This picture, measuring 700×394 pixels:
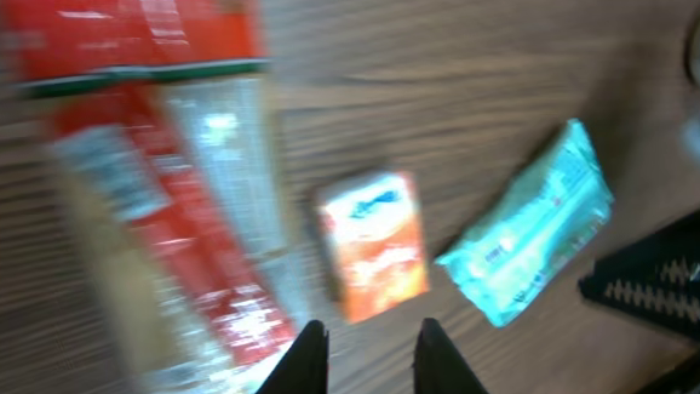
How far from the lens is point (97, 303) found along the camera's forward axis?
18.1cm

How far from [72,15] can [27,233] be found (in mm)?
92

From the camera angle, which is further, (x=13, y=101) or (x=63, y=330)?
(x=63, y=330)

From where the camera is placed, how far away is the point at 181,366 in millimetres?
167

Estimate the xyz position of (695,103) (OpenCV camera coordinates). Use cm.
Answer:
(29.9, -8.1, 32.5)

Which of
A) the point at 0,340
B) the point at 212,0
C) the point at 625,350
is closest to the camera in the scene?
the point at 212,0

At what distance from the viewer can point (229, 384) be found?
0.570ft

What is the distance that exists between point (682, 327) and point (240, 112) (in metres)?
0.25

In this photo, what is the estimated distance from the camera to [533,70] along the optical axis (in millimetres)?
247

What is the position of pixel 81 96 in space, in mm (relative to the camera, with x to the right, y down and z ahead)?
(-89, -33, 134)

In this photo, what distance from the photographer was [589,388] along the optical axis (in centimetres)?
36.3

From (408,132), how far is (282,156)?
0.07 meters

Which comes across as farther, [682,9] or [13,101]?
[682,9]

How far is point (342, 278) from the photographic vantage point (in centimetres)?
20.0

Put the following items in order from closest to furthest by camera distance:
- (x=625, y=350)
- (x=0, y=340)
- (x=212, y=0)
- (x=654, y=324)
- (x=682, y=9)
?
(x=212, y=0) → (x=0, y=340) → (x=654, y=324) → (x=682, y=9) → (x=625, y=350)

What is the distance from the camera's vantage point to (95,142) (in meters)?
0.13

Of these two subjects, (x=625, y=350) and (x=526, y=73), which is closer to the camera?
(x=526, y=73)

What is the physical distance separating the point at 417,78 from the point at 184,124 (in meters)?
0.13

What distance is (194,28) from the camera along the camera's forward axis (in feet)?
0.47

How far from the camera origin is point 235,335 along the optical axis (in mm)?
167

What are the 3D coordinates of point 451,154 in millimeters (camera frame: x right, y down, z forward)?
(62, -26, 237)

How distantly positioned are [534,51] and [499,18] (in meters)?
0.04

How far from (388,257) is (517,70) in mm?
145
